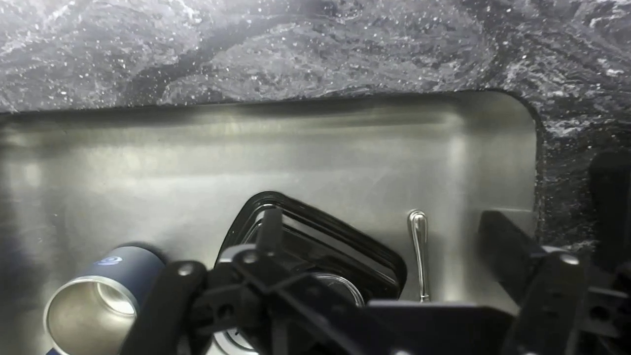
- Could you figure out which of the sink at (172, 192) and point (179, 75) is farther away?
[A] point (179, 75)
[B] the sink at (172, 192)
- B
- what is distance between the sink at (172, 192) and the slim utensil at (419, 251)
[A] 0.31 m
[B] 0.65 m
[C] 0.15 m
- A
- what is distance between point (179, 75) and the probable lid at (331, 246)
[A] 0.06 m
[B] 0.12 m
[C] 0.24 m
[D] 0.03 m
- C
- Estimate the distance between the camera and the slim utensil at (419, 251).
[A] 0.29 m
[B] 0.45 m
- B
- Distance from point (613, 290) to point (311, 281)?
[A] 0.06 m
[B] 0.02 m
[C] 0.03 m
[D] 0.09 m
- D
- What is the distance between the camera and point (311, 281)?
[A] 0.39 m
[B] 0.10 m
[C] 0.19 m
- B
